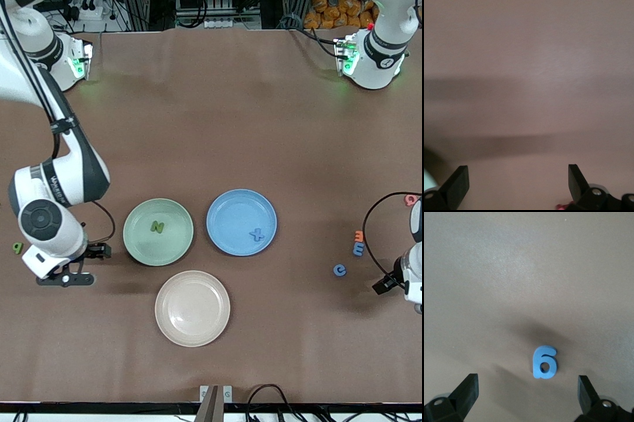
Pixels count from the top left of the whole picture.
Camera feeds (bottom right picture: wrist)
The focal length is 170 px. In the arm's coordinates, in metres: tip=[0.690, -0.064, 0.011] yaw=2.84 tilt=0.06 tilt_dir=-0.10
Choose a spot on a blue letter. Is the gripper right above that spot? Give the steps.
Blue letter: pixel (545, 362)
Going straight down, the gripper lands at: (530, 376)
Gap right in the picture ~ 0.017 m
Gap up in the picture ~ 0.016 m
Picture right, in the arm's axes = (cos(yaw), sin(yaw)) = (cos(2.84), sin(2.84)) = (-0.955, 0.297)
Picture up, in the arm's axes = (-sin(yaw), cos(yaw)) = (-0.297, -0.955)
Move = gap right * picture right + gap up * picture up = 0.017 * (-0.955, 0.297) + 0.016 * (-0.297, -0.955) = (-0.021, -0.010) m
Target = tip + move = (0.690, -0.064) + (-0.021, -0.010) = (0.669, -0.074) m
Length of the move = sqrt((-0.021)**2 + (-0.010)**2) = 0.023 m
Lined up (within 0.02 m)? 0.023 >= 0.02, so no
